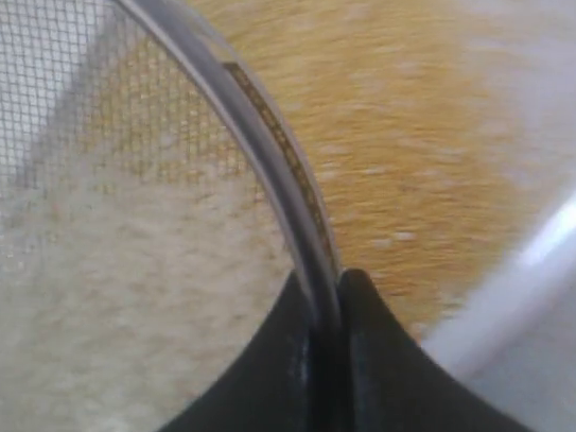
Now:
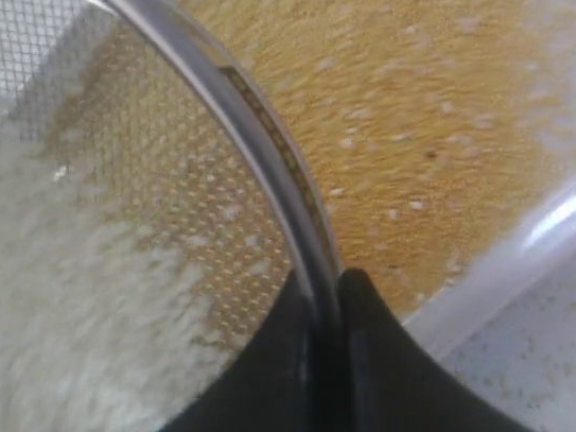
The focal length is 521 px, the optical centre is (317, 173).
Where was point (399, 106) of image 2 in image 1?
[374, 144]
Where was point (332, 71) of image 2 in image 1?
[312, 115]
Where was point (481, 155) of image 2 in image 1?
[453, 187]
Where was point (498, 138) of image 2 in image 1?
[468, 171]
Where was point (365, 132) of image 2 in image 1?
[344, 169]
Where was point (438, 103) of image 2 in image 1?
[410, 140]
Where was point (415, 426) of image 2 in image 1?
on the gripper
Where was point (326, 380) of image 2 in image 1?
on the gripper
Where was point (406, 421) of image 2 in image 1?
on the gripper
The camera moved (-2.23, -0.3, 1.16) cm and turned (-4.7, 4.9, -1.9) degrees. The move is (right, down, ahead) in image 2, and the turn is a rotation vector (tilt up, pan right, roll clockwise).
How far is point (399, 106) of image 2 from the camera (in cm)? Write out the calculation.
Match in image 1: (374, 144)
Lens distortion: small
Without the rotation = (374, 144) rotated by (4.7, -4.9, 1.9) degrees = (331, 102)
Shift in x = 331 - 399 = -68 px
Pixels from centre = 331 - 317 = 14 px
Depth = (focal length * move right - pixels from centre * move ahead) / shift = (521 * (-2.23) - 14 * 1.16) / (-68) = (-1161.83 - 16.24) / (-68) = -1178.07 / (-68) = 17.3 cm
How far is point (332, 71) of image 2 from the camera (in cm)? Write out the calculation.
Match in image 1: (312, 115)
Lens distortion: small
Without the rotation = (312, 115) rotated by (4.7, -4.9, 1.9) degrees = (270, 70)
Shift in x = 270 - 332 = -62 px
Pixels from centre = 270 - 317 = -47 px
Depth = (focal length * move right - pixels from centre * move ahead) / shift = (521 * (-2.23) - (-47) * 1.16) / (-62) = (-1161.83 - (-54.52)) / (-62) = -1107.31 / (-62) = 17.9 cm
